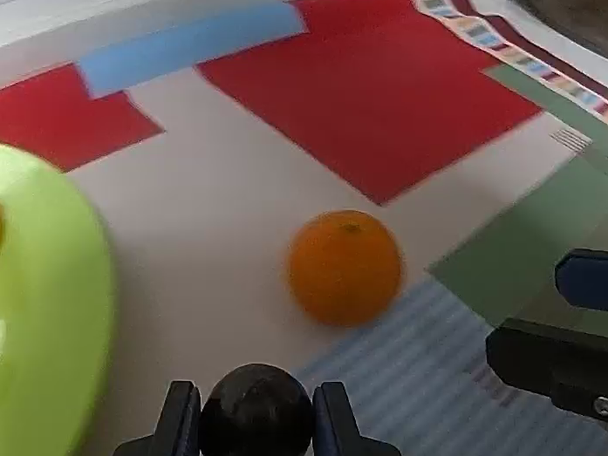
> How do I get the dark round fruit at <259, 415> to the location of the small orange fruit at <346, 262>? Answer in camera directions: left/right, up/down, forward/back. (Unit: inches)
right 1.1, up 1.3 and forward 2.4
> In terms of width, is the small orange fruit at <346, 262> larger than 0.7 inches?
yes
